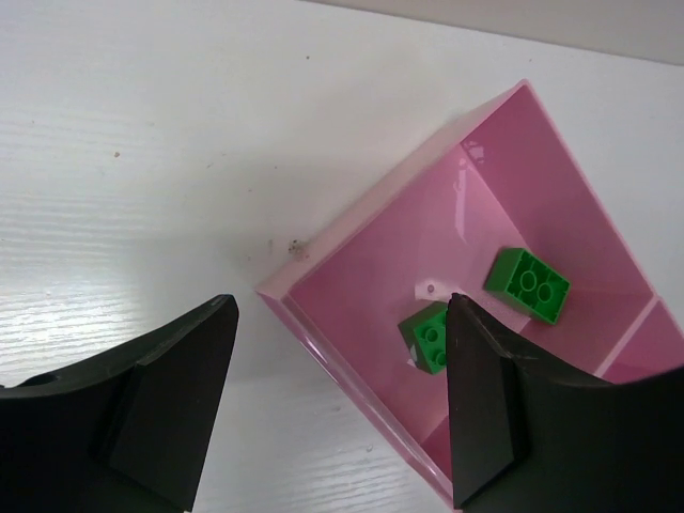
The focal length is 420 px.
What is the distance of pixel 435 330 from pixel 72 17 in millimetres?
249

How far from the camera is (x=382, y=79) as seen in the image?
0.26m

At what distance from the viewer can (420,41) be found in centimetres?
27.2

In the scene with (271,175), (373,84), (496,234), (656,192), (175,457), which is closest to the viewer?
(175,457)

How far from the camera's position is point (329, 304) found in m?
0.24

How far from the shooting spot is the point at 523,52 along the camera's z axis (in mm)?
302

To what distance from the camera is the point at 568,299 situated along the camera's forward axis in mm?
287

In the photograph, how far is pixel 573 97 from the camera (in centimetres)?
31.8

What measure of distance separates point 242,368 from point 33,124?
157 millimetres

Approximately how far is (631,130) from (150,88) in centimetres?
35.9

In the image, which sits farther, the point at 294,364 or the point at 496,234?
the point at 496,234

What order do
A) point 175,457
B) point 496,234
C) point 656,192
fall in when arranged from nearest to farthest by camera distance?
point 175,457, point 496,234, point 656,192

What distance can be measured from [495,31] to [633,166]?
16.2 cm

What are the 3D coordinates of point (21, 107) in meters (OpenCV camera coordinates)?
(-0.151, -0.072, 0.195)

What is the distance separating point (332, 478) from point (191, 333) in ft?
0.59

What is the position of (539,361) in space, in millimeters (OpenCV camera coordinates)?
(40, 21, 86)

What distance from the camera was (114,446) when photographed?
0.07m

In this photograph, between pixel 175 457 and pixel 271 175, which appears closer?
pixel 175 457

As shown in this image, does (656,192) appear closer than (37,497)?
No

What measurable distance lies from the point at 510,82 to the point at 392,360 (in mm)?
212

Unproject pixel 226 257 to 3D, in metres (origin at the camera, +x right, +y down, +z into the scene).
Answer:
(-0.063, -0.002, 0.227)

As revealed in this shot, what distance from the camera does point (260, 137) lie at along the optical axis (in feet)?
0.77

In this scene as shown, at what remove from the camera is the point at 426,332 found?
241mm
